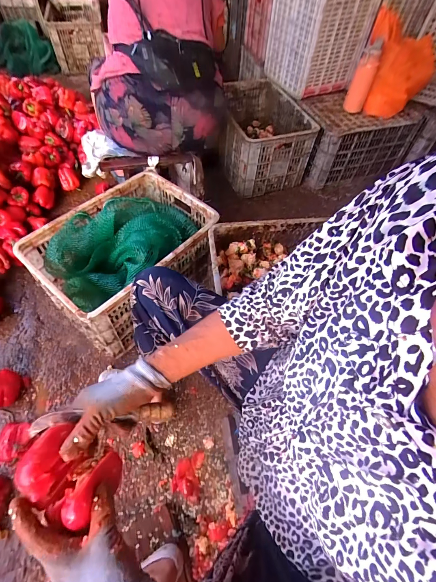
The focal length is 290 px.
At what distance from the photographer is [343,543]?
0.27 m

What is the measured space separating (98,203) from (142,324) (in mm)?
539

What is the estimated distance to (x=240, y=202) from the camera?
56.13 inches

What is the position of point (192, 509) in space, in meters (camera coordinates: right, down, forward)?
(-0.064, 0.538, 0.727)

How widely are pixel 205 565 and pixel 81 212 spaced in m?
0.98

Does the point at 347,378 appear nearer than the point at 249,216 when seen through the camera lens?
Yes

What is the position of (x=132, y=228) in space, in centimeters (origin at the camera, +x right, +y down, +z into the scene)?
(-26.2, -19.1, 90.4)

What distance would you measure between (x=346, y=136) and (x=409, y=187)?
1236 millimetres

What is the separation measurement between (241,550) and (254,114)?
67.59 inches

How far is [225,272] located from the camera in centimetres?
91.7

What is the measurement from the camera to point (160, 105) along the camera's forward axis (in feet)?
2.91

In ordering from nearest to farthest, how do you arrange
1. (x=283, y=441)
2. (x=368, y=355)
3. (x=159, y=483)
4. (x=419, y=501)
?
(x=419, y=501), (x=368, y=355), (x=283, y=441), (x=159, y=483)

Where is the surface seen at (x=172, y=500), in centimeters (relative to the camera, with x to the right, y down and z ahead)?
(-11.2, 51.9, 73.1)

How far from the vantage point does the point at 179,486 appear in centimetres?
74.8

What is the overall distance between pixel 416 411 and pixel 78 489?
1.125ft

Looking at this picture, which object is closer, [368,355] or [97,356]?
[368,355]

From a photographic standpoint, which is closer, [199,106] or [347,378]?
[347,378]

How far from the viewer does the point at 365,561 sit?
0.761 ft

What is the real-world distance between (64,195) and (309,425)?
4.778 feet

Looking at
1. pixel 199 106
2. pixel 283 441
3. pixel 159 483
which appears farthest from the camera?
pixel 199 106

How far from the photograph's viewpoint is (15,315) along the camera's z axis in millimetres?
1024

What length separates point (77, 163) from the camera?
1.41m

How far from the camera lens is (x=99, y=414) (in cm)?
35.2
